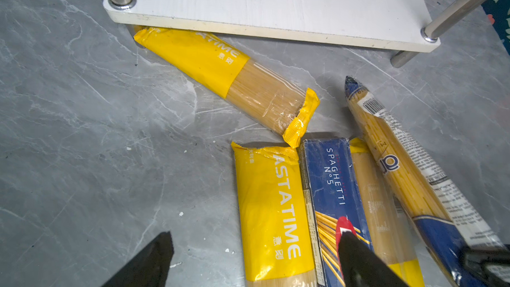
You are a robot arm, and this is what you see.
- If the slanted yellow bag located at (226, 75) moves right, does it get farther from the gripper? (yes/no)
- no
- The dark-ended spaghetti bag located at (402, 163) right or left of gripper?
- right
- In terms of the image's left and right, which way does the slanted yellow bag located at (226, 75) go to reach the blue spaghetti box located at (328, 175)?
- right
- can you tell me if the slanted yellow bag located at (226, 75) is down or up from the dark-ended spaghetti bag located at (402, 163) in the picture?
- up
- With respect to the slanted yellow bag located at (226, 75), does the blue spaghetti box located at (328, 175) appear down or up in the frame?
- down
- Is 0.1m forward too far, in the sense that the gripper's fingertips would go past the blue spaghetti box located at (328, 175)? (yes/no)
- no
